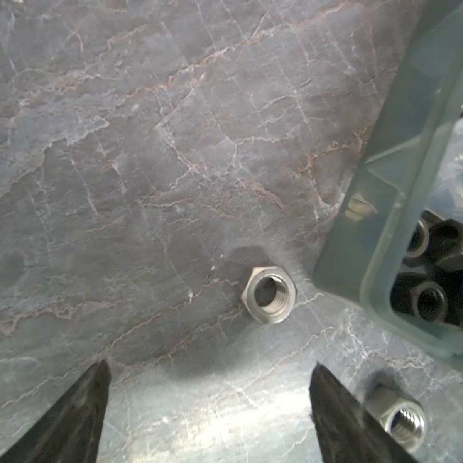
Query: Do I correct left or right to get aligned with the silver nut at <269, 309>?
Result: Right.
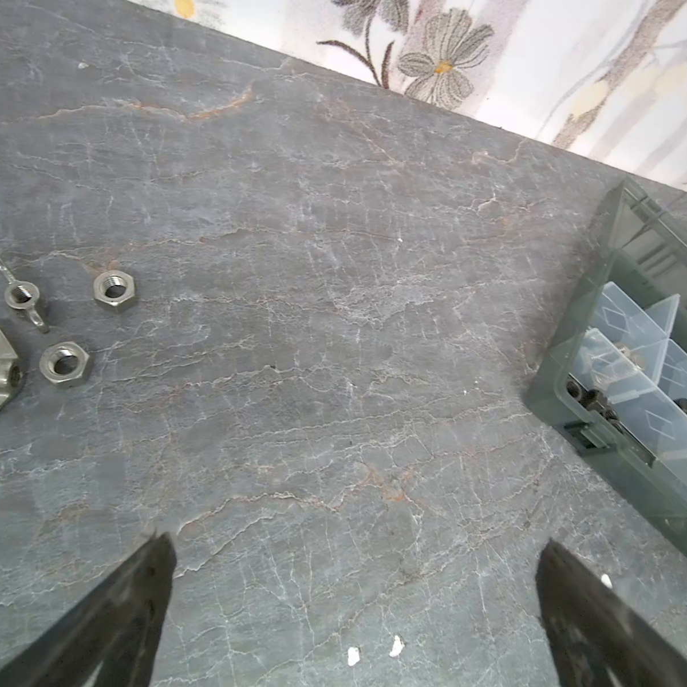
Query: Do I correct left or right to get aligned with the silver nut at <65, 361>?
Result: Left.
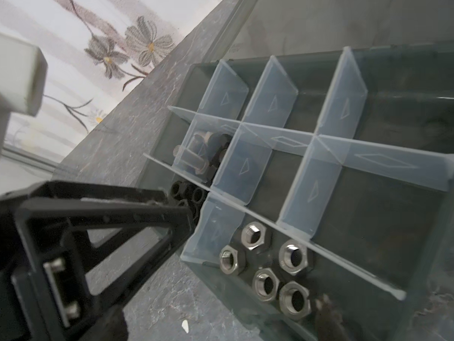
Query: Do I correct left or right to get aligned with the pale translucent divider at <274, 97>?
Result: Right.
